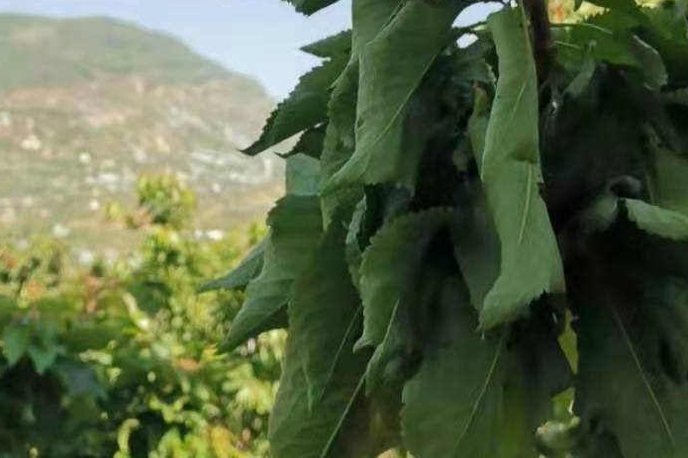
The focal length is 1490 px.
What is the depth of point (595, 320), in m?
0.382
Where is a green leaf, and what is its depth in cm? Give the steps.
Location: (517, 178)
Edge pixels: (511, 7), (523, 312)
Size in the image = sqrt((523 - 511)^2 + (312 - 7)^2) = 305 px
Actual size: about 7.1 cm
Depth = focal length * actual size / size in the image = 1490 * 7.1 / 305 = 34.7 cm
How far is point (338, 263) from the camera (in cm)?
40.1
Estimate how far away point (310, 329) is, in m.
0.397
